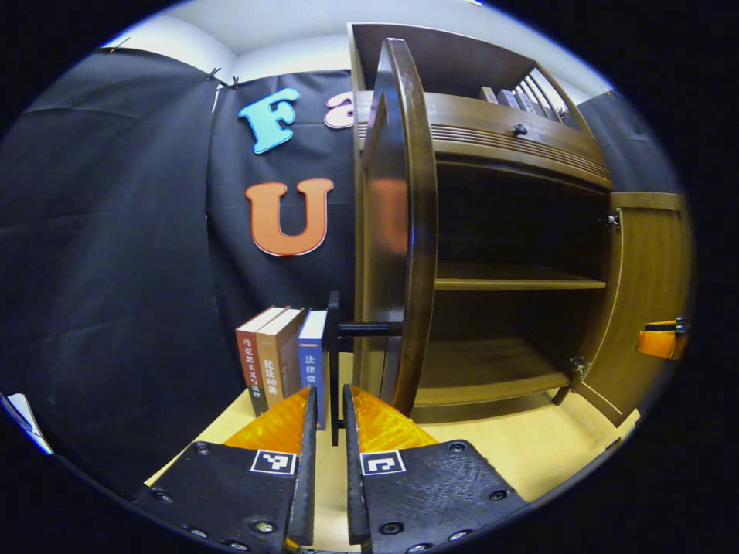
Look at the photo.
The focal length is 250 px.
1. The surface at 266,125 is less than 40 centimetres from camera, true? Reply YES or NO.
NO
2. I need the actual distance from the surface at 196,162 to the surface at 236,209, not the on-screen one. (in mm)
approx 261 millimetres
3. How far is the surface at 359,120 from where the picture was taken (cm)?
Depth: 32.2 centimetres.
